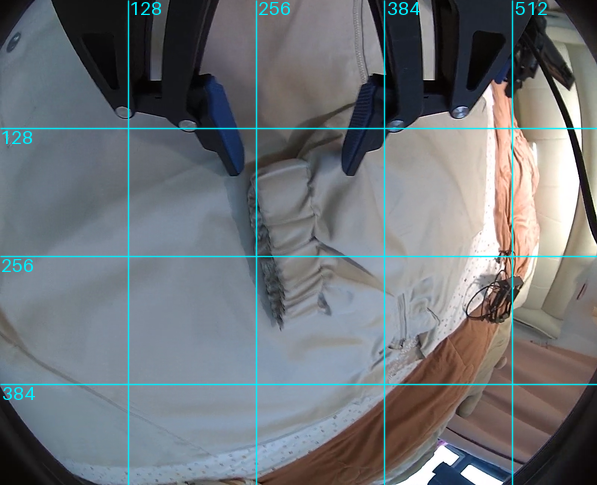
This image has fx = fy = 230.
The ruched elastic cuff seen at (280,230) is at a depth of 0.125m.
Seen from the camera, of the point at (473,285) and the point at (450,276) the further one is the point at (473,285).
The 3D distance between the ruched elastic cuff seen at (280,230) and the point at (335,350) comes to 0.173m.
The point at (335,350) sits 0.222m from the camera.
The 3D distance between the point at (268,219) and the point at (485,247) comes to 0.670m.
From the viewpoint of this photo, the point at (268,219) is 0.121m away.
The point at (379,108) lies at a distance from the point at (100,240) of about 0.144m.
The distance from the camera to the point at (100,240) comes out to 0.090m.
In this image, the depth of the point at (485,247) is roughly 0.488m.
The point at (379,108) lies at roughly 0.071m from the camera.
